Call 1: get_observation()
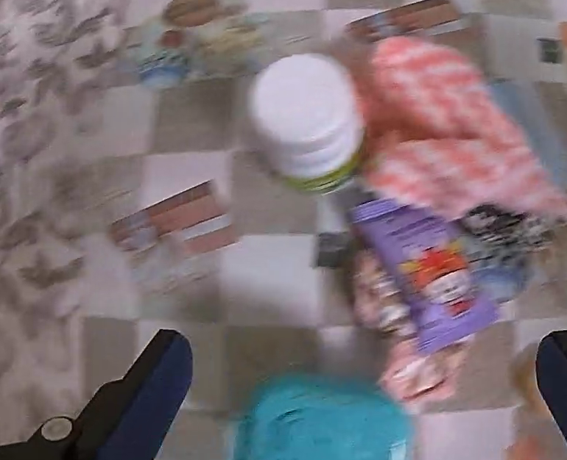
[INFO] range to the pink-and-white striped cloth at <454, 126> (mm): 248
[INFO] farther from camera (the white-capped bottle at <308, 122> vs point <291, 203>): point <291, 203>
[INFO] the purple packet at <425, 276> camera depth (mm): 263
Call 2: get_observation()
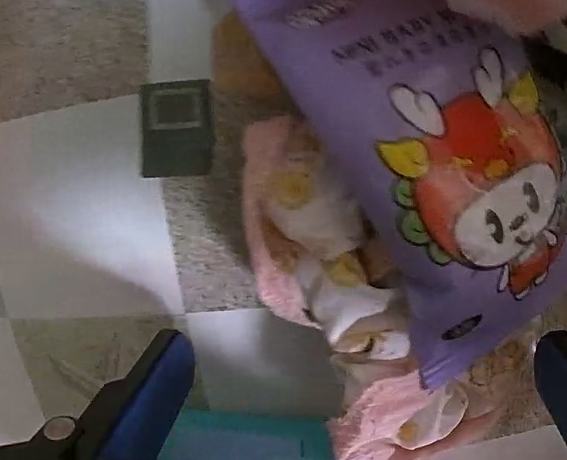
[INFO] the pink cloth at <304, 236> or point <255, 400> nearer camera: pink cloth at <304, 236>
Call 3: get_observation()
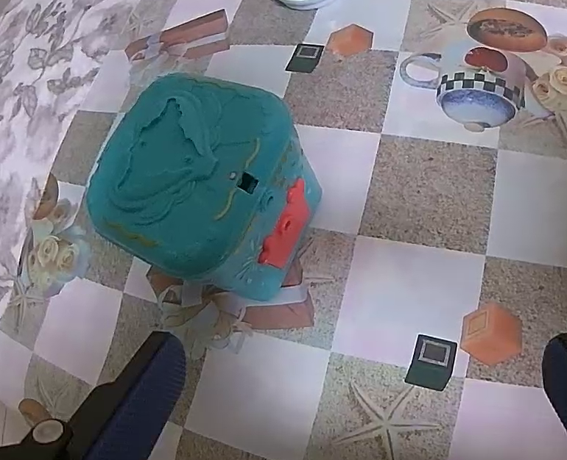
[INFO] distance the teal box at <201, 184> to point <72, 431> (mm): 109
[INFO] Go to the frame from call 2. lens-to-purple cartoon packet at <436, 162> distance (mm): 84
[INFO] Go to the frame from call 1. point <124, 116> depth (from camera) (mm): 349
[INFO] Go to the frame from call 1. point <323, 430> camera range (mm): 201
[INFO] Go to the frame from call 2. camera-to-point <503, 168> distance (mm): 86
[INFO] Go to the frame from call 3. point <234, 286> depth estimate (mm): 199
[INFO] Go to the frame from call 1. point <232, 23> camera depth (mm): 350
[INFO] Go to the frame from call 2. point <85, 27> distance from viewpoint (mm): 109
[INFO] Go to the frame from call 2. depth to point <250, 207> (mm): 101
